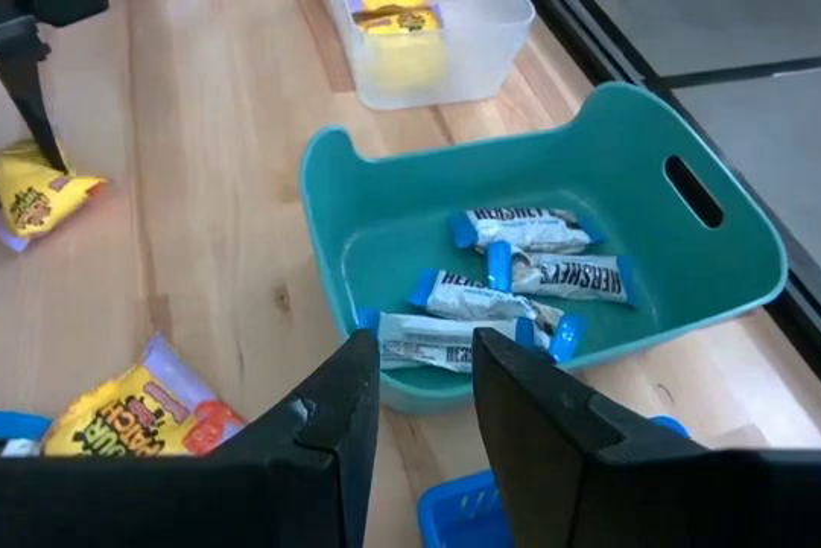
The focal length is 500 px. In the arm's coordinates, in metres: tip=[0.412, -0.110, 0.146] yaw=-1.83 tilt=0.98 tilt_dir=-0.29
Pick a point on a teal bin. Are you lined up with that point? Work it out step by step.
Teal bin: at (710, 250)
Where the gripper would land, going straight down: (400, 496)
Offset right in the picture ≈ 0.155 m
Offset up in the picture ≈ 0.105 m
Picture right, in the arm's axes = (cos(yaw), sin(yaw)) = (cos(-1.83), sin(-1.83)) = (-0.256, -0.967)
Picture up, in the arm's axes = (-sin(yaw), cos(yaw)) = (0.967, -0.256)
Move = offset right · picture right + offset up · picture up = 0.155 · (-0.256, -0.967) + 0.105 · (0.967, -0.256) = (0.062, -0.177) m
New position = tip + move = (0.412, -0.110) + (0.062, -0.177) = (0.474, -0.287) m
Distance to move = √(0.062² + (-0.177)²) = 0.188 m
Lined up (within 0.02 m)? 0.188 ≥ 0.02, so no
